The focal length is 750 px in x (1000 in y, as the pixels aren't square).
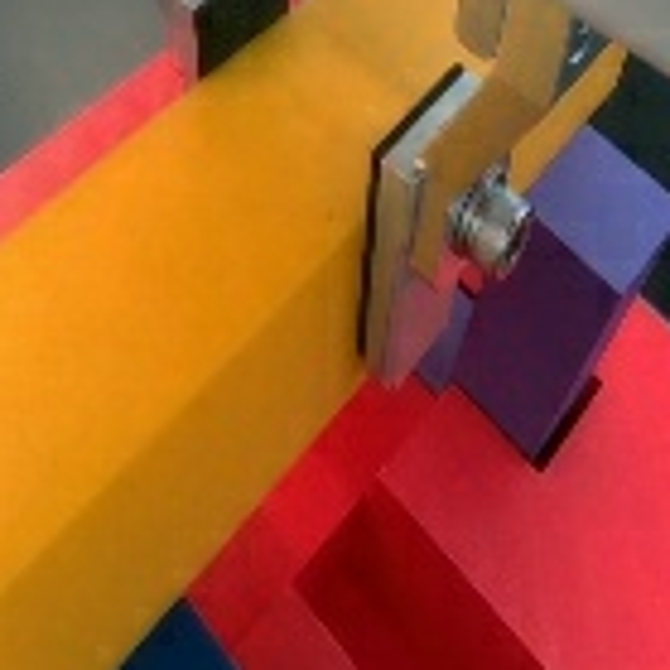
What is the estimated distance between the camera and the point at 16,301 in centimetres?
10.4

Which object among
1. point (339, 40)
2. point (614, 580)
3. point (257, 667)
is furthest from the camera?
point (614, 580)

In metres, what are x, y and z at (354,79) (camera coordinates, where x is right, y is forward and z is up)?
(0.003, 0.135, 0.033)

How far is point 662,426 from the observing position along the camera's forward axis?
0.224 m

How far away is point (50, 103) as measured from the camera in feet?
1.065

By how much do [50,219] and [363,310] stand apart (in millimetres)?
52

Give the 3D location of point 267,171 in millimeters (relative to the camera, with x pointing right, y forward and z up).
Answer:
(-11, 122, 20)

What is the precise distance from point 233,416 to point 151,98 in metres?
0.169

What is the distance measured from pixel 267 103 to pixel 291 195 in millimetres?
17

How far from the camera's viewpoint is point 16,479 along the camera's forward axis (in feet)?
0.297

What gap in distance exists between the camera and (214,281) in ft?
0.358

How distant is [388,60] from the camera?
5.45 inches

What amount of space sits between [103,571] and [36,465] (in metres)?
0.015

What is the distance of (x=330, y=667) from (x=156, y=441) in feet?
0.320

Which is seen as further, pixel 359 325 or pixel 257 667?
pixel 257 667

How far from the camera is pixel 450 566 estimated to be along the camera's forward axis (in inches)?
7.74

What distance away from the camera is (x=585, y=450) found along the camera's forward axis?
216 millimetres

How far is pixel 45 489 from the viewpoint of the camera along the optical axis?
0.091 m

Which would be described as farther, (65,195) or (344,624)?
(344,624)

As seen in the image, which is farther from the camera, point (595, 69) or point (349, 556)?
point (349, 556)

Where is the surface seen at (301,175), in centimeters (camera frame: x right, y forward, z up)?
(-0.6, 12.2, 1.9)

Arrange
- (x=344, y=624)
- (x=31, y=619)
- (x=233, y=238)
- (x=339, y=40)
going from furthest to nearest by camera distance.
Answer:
(x=344, y=624), (x=339, y=40), (x=233, y=238), (x=31, y=619)
